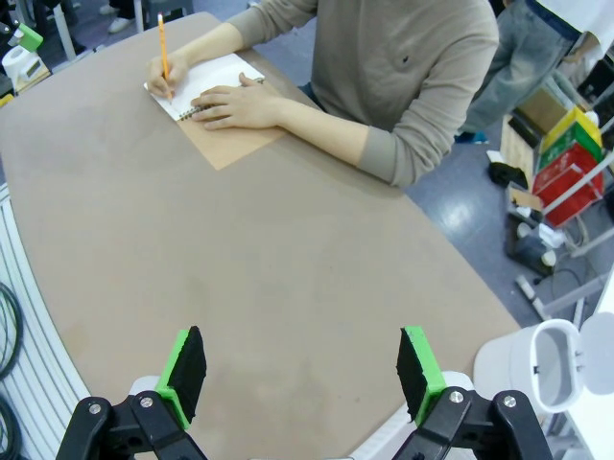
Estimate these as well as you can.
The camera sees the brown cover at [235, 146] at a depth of 58.1 centimetres.
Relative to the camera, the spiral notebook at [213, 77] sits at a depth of 64.0 centimetres.
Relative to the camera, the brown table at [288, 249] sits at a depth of 51.9 centimetres.
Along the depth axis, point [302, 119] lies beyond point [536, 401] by 22.9 centimetres.
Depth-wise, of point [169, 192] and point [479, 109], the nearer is point [169, 192].
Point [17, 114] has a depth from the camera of 52.8 centimetres.
